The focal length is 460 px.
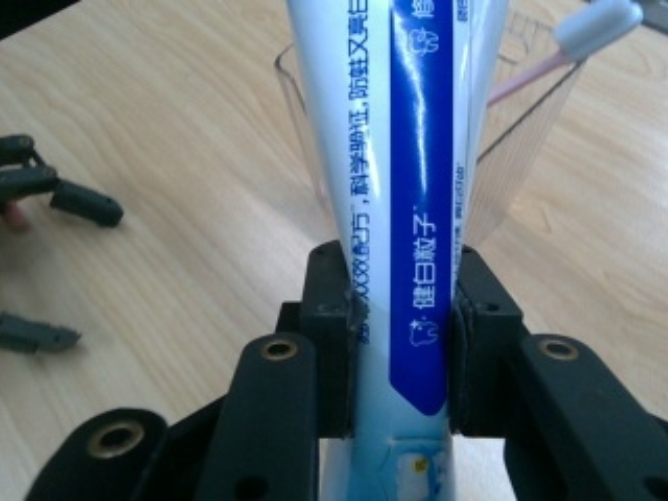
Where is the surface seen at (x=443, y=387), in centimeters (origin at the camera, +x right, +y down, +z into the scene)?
(2.0, 2.5, 8.3)

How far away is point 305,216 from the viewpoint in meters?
0.297

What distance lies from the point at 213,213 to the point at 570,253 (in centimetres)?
22.5

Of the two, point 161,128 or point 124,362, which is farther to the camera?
point 161,128

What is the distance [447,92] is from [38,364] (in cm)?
28.3

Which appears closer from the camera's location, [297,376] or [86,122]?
[297,376]

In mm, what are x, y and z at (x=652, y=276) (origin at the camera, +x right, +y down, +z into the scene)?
(181, 15, 250)

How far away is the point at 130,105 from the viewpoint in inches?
14.61

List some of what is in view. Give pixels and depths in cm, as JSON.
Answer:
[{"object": "tube", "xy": [410, 209], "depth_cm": 7.8}, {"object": "pink toothbrush", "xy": [579, 42], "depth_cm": 17.0}]

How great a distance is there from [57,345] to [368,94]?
24.3 centimetres

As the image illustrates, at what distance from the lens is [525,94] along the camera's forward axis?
204 mm

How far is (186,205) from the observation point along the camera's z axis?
312mm

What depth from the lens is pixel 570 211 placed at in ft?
0.910

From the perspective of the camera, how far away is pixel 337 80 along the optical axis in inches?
3.08

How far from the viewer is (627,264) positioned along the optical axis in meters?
0.256

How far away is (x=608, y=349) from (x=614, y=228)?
7.9cm

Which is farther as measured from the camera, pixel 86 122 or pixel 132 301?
pixel 86 122

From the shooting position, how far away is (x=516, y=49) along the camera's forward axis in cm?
20.8
